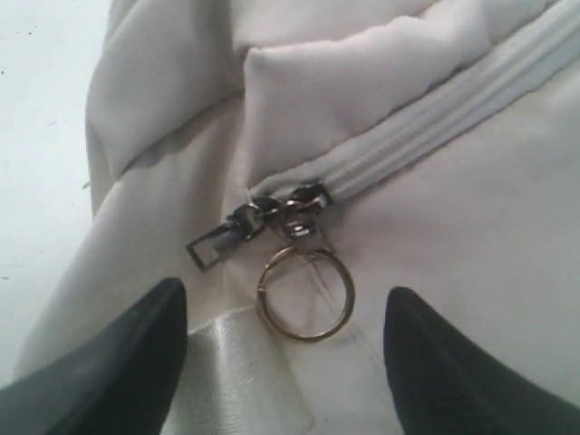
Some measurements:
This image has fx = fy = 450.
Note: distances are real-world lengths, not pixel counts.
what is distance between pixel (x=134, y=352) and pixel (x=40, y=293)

7.1 inches

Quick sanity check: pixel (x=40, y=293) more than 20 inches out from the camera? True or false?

false

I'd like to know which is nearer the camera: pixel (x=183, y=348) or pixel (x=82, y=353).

pixel (x=82, y=353)

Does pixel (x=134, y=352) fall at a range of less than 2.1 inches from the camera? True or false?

false

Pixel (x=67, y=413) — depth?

2.4 inches

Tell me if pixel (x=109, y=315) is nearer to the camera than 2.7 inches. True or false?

false

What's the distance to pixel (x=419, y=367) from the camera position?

3.7 inches

